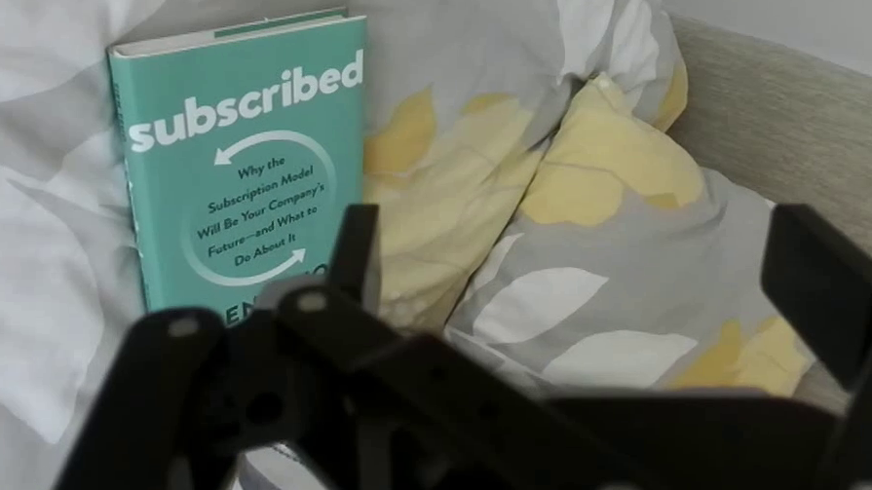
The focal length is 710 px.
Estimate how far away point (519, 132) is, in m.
0.669
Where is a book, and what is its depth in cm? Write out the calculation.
Location: (245, 165)
Endpoints: (128, 189), (363, 154)
Size in the image = sqrt((363 - 128)^2 + (189 - 154)^2) = 238 px
True size: about 16.2 cm
Distance from the camera = focal length * true size / size in the image = 710 * 16.2 / 238 = 48.3 cm
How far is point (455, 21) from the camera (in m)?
0.559
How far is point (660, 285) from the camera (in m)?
0.676
